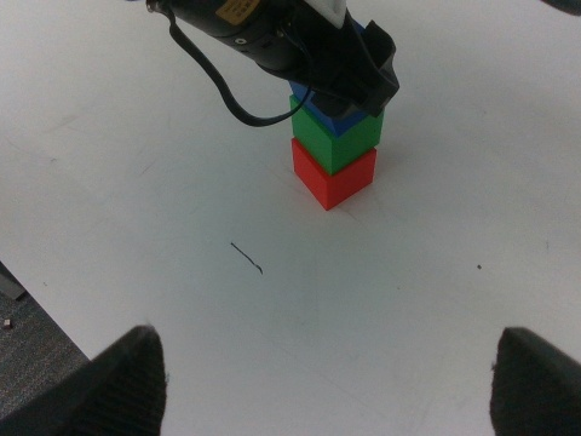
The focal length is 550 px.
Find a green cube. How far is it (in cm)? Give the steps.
Location: (337, 150)
Endpoints: (297, 140), (375, 146)
Size in pixels = sqrt((375 - 297)^2 + (146 - 140)^2) = 78 px
Physical size: about 6.0 cm
Distance = focal length * physical size / size in pixels = 550 * 6.0 / 78 = 42.3 cm
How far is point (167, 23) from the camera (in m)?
0.572
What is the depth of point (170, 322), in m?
0.426
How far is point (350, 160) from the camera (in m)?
0.419
